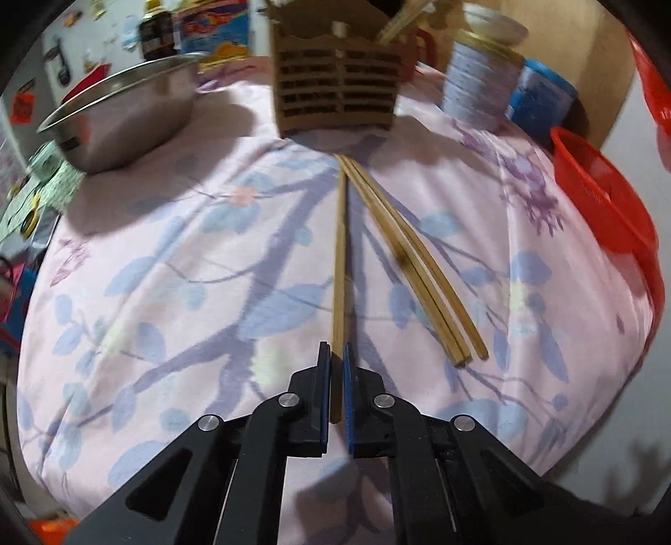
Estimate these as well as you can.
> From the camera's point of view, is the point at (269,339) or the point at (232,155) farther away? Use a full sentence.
Of the pair the point at (232,155) and the point at (269,339), the one farther out is the point at (232,155).
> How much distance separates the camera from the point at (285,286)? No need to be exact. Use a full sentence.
The point at (285,286) appears at a camera distance of 0.16 metres.
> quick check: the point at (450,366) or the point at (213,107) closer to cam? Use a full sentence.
Between the point at (450,366) and the point at (213,107), the one closer to the camera is the point at (450,366).
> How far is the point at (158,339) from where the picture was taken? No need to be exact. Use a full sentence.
The camera sees the point at (158,339) at a depth of 0.13 metres.
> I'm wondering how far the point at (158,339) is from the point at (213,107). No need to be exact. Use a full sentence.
The distance separating the point at (213,107) and the point at (158,339) is roughly 0.37 metres.
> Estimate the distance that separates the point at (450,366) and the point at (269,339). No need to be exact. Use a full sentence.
The actual distance between the point at (450,366) and the point at (269,339) is close to 0.11 metres.
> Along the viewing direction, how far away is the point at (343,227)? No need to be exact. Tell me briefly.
The point at (343,227) is at a depth of 0.18 metres.
